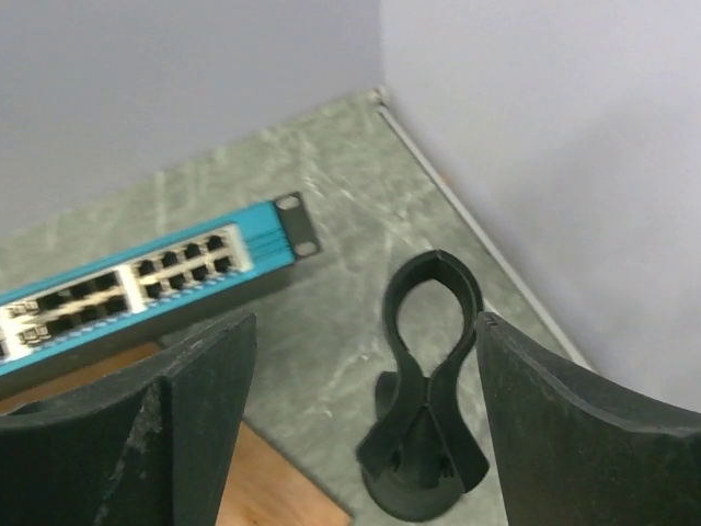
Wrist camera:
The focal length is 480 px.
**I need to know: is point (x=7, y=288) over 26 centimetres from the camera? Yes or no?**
yes

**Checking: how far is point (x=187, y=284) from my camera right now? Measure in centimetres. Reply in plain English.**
Relative to the camera, point (x=187, y=284) sits at a depth of 29.4 centimetres.

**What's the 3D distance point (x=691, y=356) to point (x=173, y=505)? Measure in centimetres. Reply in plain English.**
From point (x=691, y=356) to point (x=173, y=505) it is 46.0 centimetres.

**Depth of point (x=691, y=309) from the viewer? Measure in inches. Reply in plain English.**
The estimated depth of point (x=691, y=309) from the camera is 14.9 inches.

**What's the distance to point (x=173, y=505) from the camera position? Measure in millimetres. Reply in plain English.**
The range from the camera to point (x=173, y=505) is 94 millimetres.

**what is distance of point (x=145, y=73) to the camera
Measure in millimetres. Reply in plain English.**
The depth of point (x=145, y=73) is 579 millimetres.

